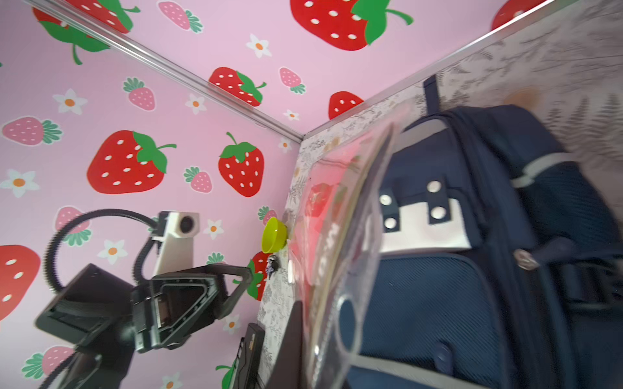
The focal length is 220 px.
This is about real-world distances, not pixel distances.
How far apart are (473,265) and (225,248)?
28.35 inches

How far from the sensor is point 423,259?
0.229 m

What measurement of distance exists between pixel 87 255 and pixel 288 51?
0.721 m

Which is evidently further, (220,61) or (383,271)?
(220,61)

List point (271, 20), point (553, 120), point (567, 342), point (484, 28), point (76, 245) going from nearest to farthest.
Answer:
point (567, 342) < point (553, 120) < point (484, 28) < point (271, 20) < point (76, 245)

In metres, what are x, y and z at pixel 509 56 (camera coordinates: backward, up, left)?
(-0.315, 0.179, -0.292)

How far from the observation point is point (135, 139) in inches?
25.32

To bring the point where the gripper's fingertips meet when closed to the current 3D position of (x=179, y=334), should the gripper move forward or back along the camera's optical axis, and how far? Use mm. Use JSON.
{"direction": "forward", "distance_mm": 97}

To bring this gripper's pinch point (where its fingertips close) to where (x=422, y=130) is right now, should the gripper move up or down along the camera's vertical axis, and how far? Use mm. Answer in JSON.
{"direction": "up", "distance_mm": 131}

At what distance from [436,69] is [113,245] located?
2.910 feet

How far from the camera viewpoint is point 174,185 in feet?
2.259

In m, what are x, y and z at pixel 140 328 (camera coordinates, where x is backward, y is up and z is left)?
(-0.196, -0.117, 0.150)

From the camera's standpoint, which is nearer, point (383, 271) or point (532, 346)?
point (532, 346)

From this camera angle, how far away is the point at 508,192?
0.206 m

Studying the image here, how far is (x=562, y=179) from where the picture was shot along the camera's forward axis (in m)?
0.183

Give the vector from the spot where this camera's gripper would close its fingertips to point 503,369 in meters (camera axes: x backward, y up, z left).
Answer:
(-0.064, -0.072, -0.143)

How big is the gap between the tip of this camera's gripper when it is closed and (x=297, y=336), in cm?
2.3

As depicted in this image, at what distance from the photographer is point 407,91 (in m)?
0.466

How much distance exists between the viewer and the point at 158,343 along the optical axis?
190 millimetres

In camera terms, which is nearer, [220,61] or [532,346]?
[532,346]

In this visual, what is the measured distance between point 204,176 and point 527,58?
791 mm

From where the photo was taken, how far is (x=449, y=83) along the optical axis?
1.266ft

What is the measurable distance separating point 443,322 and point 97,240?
79.4 centimetres

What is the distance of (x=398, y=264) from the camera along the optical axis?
245 mm

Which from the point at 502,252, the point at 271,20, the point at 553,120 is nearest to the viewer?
the point at 502,252

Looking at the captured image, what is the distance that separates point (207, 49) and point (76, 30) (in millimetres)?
358

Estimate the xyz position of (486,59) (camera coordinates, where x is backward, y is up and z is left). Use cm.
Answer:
(-34.4, 19.3, -28.2)
